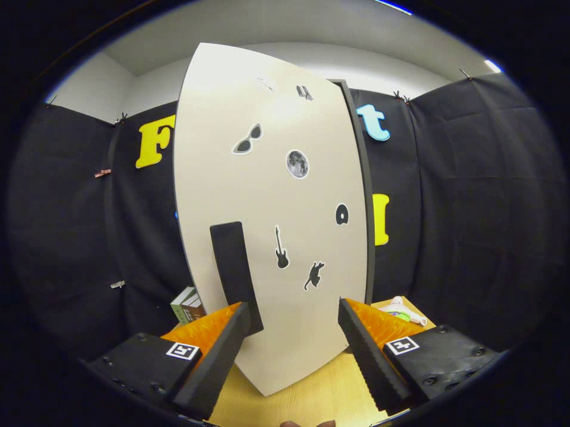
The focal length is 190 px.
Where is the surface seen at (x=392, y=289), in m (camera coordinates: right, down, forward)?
(0.725, 0.588, 1.080)

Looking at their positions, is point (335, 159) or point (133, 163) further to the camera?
point (133, 163)

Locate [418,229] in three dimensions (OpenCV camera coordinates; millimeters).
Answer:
(863, 113, 1048)

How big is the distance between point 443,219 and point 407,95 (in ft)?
3.55

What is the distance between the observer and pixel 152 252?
84.2 cm

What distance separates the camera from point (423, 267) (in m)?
1.02

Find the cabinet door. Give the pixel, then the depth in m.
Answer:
[274,207], 0.239 m

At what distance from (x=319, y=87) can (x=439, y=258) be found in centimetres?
121.3

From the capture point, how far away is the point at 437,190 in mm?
898

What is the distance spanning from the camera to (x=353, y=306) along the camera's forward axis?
12.4cm

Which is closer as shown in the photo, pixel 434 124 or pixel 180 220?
pixel 180 220

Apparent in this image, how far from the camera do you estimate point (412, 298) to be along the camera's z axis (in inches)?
42.24

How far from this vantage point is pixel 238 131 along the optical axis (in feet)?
0.67

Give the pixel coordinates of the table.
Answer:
(316, 398)

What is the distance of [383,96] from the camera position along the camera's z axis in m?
0.97

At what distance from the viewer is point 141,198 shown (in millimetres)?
826

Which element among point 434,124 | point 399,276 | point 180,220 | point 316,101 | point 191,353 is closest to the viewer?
point 191,353

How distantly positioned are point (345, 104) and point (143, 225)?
105.7 cm

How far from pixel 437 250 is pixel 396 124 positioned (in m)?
0.96
